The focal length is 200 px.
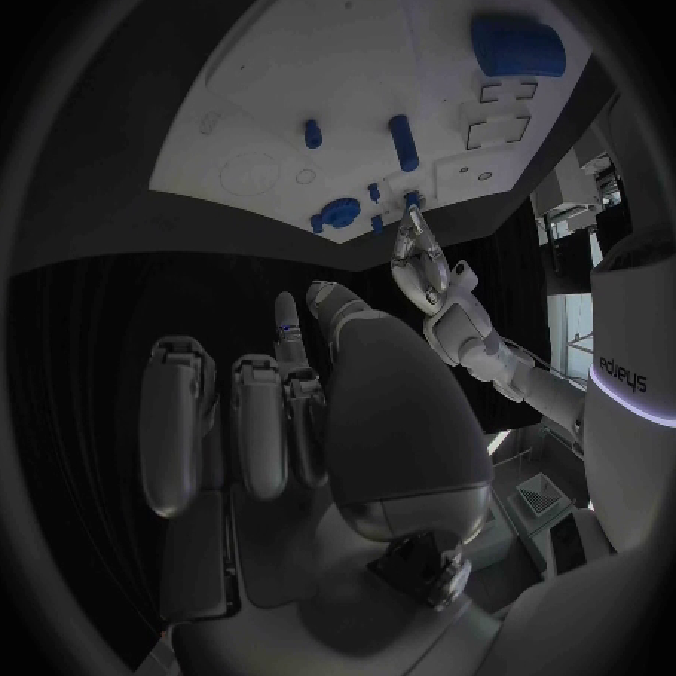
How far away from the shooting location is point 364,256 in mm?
635

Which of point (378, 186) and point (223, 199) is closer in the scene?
point (223, 199)

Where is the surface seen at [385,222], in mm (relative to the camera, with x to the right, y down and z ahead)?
(100, -193, 383)

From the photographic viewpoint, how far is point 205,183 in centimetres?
14.9

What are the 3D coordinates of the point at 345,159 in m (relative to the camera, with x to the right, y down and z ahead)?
(0.008, -0.140, 0.166)

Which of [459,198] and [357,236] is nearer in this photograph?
[459,198]

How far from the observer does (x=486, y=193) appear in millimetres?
279

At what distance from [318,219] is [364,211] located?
86mm

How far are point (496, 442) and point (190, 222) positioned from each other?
6.869 feet

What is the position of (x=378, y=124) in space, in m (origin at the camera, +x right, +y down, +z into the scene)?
(0.034, -0.141, 0.126)

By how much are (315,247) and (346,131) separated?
0.325 metres

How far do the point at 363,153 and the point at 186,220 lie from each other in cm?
22.0

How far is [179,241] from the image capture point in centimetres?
22.5

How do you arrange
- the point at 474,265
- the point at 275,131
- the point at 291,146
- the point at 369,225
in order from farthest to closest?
the point at 474,265 → the point at 369,225 → the point at 291,146 → the point at 275,131

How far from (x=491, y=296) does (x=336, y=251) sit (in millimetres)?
1318

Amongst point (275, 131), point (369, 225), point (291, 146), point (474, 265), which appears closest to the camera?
point (275, 131)

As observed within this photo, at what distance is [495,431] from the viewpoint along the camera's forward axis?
106.9cm

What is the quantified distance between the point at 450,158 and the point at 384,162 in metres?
0.090

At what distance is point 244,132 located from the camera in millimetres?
116

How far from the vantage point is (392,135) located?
0.423 ft

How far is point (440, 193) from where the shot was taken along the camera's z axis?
27.5cm

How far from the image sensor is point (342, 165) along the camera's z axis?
17.4 centimetres

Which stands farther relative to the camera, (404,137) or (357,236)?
(357,236)
